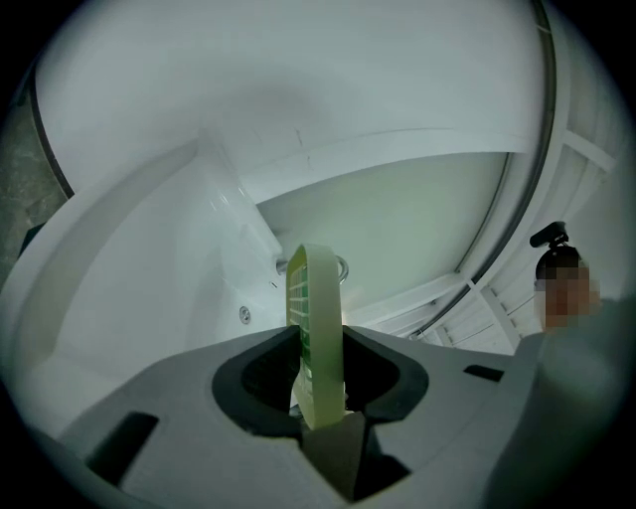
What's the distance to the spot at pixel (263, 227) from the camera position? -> 18.9 in
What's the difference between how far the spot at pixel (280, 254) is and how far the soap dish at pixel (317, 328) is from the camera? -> 19.2 in
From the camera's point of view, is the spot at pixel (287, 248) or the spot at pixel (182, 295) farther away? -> the spot at pixel (287, 248)
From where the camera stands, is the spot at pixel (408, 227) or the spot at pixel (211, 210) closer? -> the spot at pixel (211, 210)
